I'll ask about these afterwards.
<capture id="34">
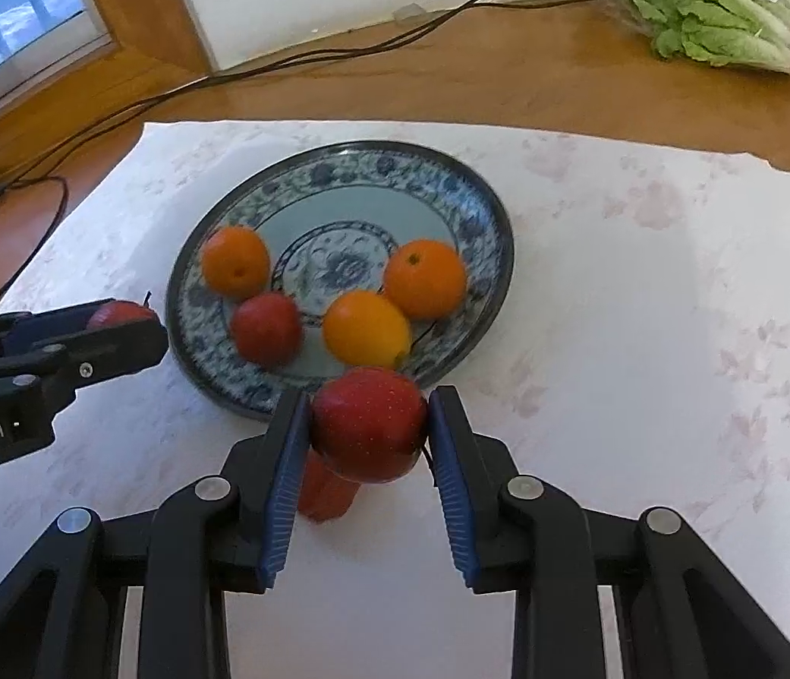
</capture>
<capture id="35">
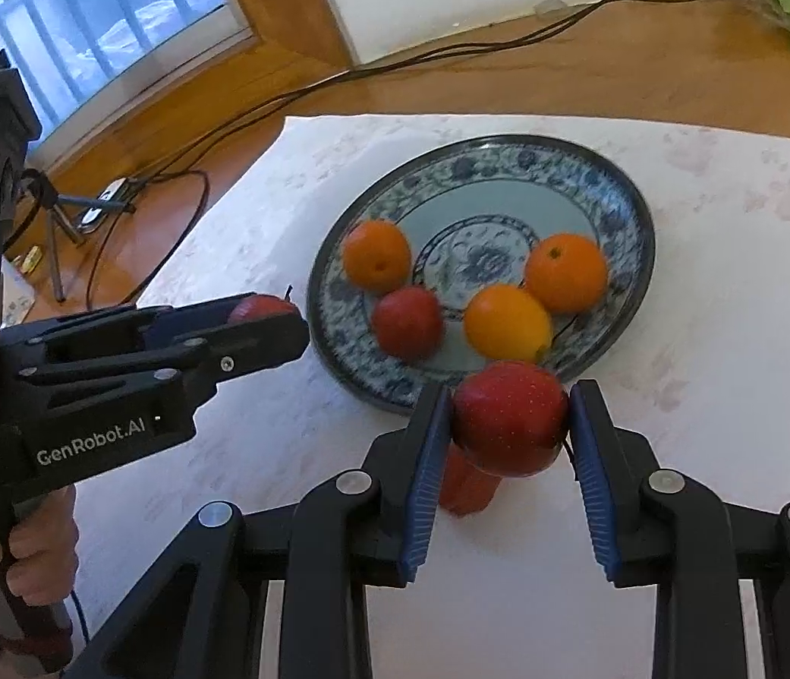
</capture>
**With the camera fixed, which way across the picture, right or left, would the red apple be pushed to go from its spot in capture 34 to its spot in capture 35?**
Right.

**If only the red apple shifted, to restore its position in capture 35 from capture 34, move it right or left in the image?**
Right.

